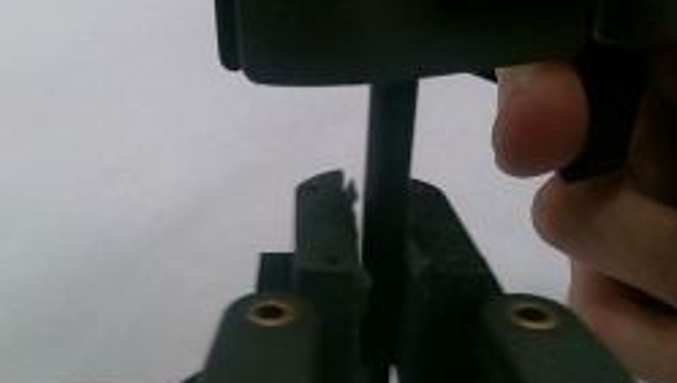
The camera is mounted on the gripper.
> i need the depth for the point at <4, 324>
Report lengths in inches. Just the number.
7.5
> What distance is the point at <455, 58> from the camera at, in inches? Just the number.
2.6
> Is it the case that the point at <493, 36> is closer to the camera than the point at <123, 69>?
Yes.
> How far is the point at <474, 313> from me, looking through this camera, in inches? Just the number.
3.1
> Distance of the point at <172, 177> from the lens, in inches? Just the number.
11.1
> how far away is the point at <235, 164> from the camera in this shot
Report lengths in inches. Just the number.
12.0
